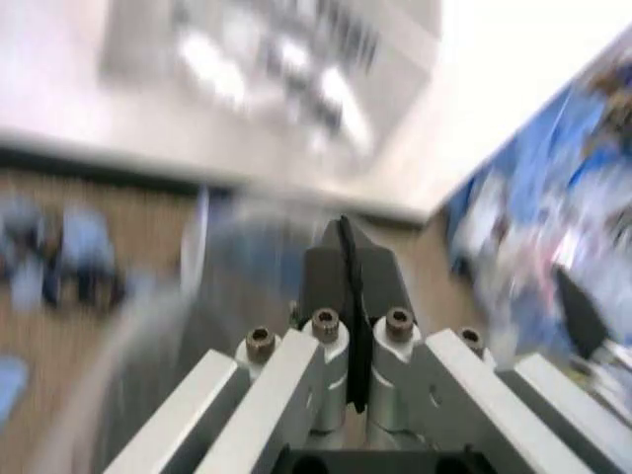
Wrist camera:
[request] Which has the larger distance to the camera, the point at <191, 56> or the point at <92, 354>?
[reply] That's the point at <92, 354>.
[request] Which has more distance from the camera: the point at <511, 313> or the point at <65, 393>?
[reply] The point at <511, 313>, by depth.
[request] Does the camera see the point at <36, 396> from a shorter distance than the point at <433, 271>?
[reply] Yes.
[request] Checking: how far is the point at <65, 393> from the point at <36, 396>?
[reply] Looks like 2.5 centimeters.
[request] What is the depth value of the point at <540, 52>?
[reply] It's 45.9 centimeters away.
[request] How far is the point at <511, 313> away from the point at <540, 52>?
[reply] My estimate is 42.2 centimeters.
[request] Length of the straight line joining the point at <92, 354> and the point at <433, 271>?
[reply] They're about 67.5 centimeters apart.
